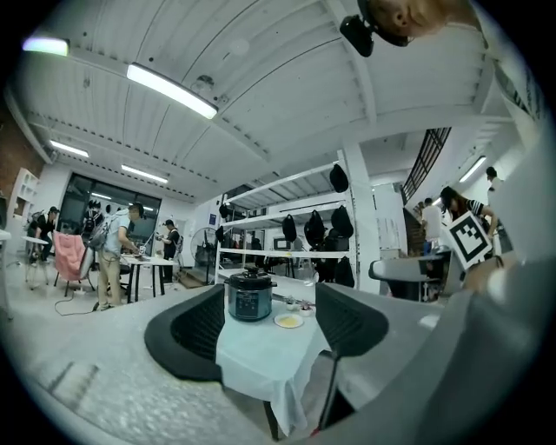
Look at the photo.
Give me the depth of the cooker at (249, 295). Roughly is fine. Write numbers in words. Fifty-nine centimetres
Length of the straight line joining pixel (286, 100) and the cooker at (249, 295)? Roughly is fine. Write numbers in words. Two hundred eighteen centimetres
Note to self: check how much farther pixel (338, 240) is from the camera than pixel (328, 206). Roughly is fine. Write numbers in words. One hundred one centimetres
